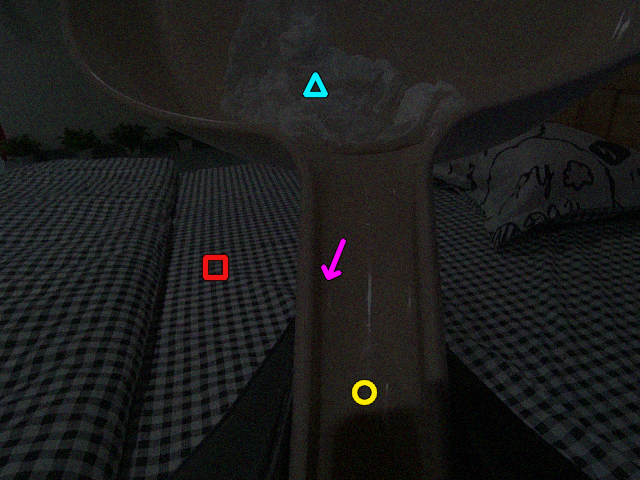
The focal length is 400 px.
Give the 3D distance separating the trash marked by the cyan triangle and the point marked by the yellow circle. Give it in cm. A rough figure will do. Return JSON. {"value_cm": 10}
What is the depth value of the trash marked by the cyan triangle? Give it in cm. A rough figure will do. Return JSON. {"value_cm": 14}
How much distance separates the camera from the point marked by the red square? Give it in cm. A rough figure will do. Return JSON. {"value_cm": 79}
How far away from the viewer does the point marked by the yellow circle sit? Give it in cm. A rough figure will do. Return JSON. {"value_cm": 8}
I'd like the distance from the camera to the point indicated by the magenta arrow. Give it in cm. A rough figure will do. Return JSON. {"value_cm": 8}
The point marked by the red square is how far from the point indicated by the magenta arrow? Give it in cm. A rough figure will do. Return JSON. {"value_cm": 74}
